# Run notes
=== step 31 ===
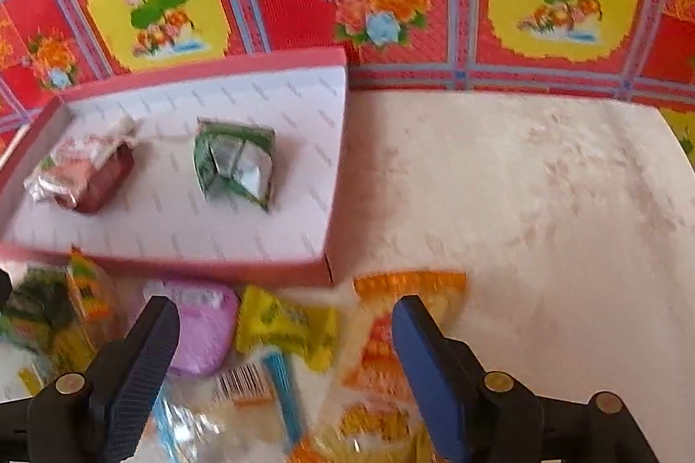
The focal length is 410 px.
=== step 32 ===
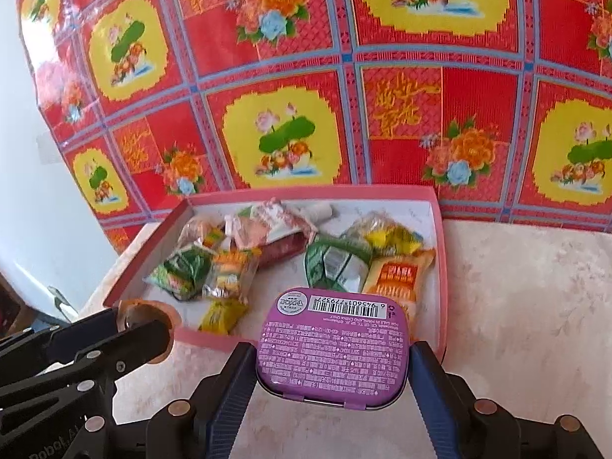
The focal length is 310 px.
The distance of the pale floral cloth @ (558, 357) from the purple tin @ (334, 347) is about 17 cm.
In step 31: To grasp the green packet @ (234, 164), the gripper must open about 5 cm.
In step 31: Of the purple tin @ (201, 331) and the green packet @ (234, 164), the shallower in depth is the purple tin.
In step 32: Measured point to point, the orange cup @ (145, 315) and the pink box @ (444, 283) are 18 cm apart.
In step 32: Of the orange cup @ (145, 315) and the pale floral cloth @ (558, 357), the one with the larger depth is the pale floral cloth.
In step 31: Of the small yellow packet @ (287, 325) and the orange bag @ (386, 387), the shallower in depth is the orange bag.
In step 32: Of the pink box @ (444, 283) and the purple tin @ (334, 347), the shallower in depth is the purple tin.
